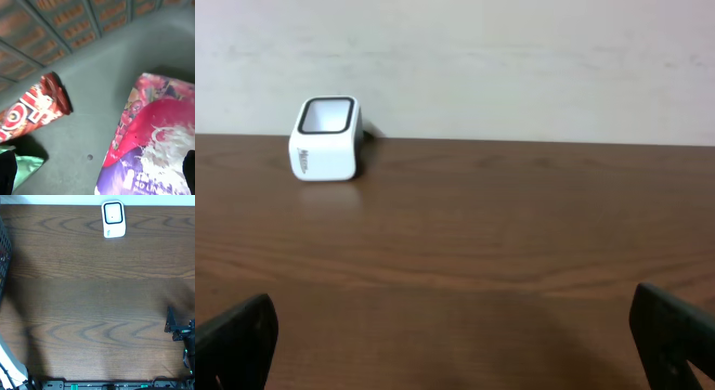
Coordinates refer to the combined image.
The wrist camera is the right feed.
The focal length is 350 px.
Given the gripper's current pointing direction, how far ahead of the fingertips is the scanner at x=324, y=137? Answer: Around 0.375 metres forward.
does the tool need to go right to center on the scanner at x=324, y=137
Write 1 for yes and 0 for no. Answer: 0
